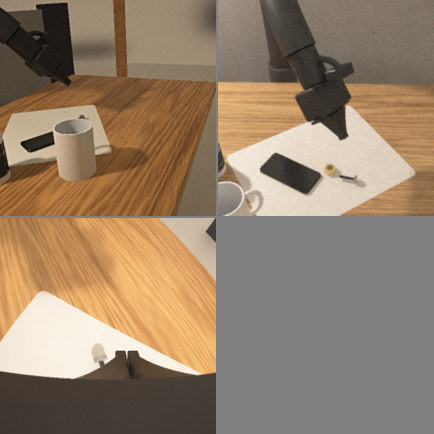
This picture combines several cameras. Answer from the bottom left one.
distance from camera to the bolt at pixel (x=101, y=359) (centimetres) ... 23.9
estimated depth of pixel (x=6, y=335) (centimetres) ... 23.9
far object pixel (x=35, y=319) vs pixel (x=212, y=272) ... pixel (x=212, y=272)
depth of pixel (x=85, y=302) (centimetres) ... 29.0
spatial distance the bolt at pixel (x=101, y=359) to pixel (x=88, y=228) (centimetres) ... 30.1
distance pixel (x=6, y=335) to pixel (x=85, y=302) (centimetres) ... 13.4
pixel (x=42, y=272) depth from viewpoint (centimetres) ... 29.6
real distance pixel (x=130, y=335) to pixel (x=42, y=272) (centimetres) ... 18.7
